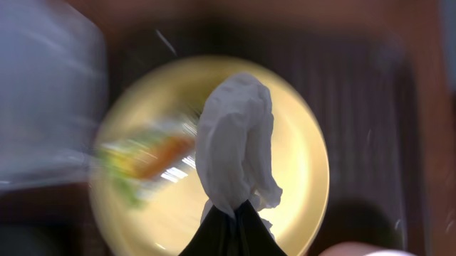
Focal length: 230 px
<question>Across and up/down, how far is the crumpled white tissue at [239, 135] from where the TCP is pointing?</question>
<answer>Right by 0.4 cm; up by 3.4 cm.</answer>
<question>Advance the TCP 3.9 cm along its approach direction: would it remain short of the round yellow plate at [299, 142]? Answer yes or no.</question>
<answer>Yes.</answer>
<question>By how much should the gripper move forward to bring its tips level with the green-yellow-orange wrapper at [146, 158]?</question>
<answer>7.7 cm.</answer>
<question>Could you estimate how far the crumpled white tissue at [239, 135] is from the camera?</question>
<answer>8.2 cm.</answer>
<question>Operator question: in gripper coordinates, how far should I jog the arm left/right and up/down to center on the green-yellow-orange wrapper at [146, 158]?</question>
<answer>Left by 6.3 cm; down by 2.6 cm.</answer>
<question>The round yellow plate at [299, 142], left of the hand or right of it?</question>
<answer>Right.</answer>
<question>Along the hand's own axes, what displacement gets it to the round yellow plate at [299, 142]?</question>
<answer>Right by 5.9 cm; down by 2.3 cm; forward by 9.8 cm.</answer>
